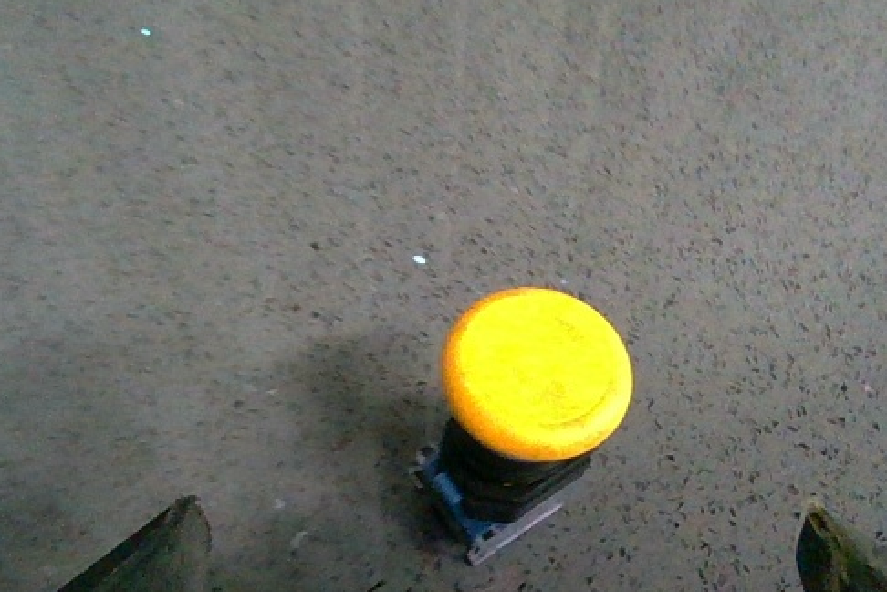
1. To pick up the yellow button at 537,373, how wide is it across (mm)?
About 35 mm.
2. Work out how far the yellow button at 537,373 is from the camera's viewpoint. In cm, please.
About 13.3 cm.
